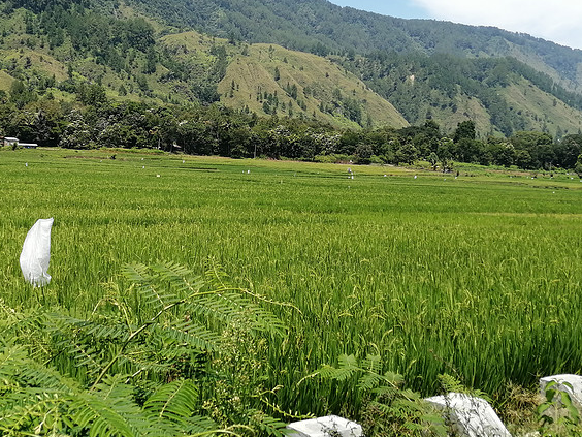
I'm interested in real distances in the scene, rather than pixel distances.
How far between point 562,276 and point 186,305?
28.0 feet

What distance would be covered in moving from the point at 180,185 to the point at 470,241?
80.2 ft

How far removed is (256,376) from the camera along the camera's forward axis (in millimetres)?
3557

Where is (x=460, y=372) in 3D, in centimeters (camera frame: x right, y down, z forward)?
(142, 130, 562)

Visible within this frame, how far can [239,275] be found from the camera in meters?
7.97

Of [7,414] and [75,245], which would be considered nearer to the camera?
[7,414]

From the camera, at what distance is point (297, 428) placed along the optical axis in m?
3.77

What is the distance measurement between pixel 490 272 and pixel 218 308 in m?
8.24

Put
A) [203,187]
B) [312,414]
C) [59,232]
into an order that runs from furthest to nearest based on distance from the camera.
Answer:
1. [203,187]
2. [59,232]
3. [312,414]

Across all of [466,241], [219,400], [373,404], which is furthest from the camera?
[466,241]

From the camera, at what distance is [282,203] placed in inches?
1051

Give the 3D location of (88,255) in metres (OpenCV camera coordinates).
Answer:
(-3.22, 0.60, 9.03)

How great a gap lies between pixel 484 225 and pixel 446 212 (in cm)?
766

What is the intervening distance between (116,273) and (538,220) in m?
21.0

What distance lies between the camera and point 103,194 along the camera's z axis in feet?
82.5

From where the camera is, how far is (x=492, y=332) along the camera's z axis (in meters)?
6.25

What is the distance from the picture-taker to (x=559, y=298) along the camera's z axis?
26.3ft

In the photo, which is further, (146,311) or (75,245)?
(75,245)

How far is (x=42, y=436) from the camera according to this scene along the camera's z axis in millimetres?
1631

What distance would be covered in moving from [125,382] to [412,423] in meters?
2.04

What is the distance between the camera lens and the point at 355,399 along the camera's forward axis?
16.1ft

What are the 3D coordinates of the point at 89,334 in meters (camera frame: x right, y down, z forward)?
(-0.88, 0.50, 2.50)

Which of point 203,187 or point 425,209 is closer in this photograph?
point 425,209
